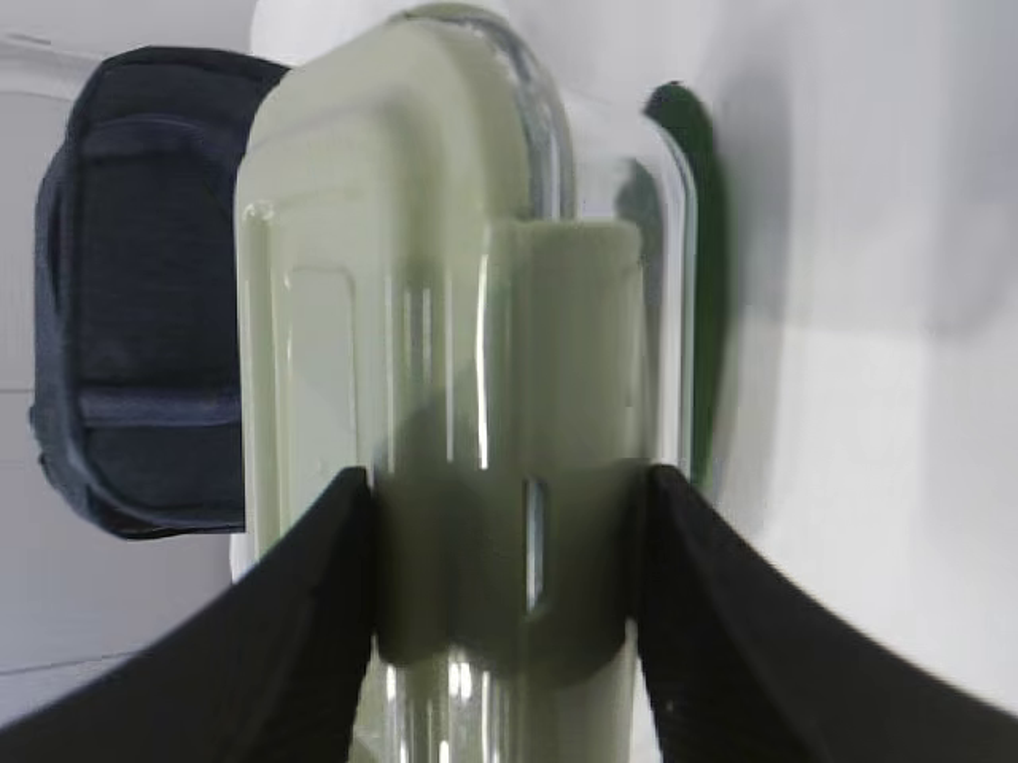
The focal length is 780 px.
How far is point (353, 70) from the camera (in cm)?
12.5
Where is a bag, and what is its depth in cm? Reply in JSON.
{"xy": [135, 412], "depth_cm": 30.9}
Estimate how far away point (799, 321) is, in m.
0.24
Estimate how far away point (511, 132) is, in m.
0.10
